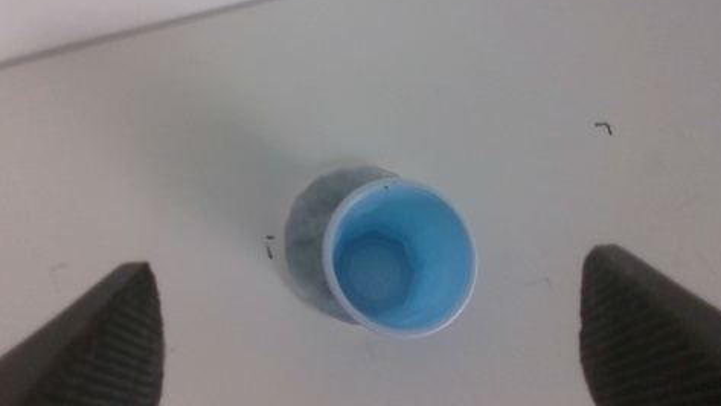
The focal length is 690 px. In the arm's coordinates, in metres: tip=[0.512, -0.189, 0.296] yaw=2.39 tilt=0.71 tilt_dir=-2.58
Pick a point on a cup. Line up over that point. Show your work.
Cup: pixel (378, 238)
Spot straight below the gripper: (262, 347)
Offset right in the image ≈ 0.064 m
Offset up in the image ≈ 0.057 m
Image right, in the arm's axes = (cos(yaw), sin(yaw)) = (cos(2.39), sin(2.39)) = (-0.731, 0.683)
Image up, in the arm's axes = (-sin(yaw), cos(yaw)) = (-0.683, -0.731)
Move = offset right × image right + offset up × image up = 0.064 × (-0.731, 0.683) + 0.057 × (-0.683, -0.731) = (-0.086, 0.002) m
Target = tip + move = (0.512, -0.189) + (-0.086, 0.002) = (0.426, -0.187) m
Length of the move = √((-0.086)² + 0.002²) = 0.086 m
Lined up before moving (within 0.02 m)? 0.086 ≥ 0.02, so no
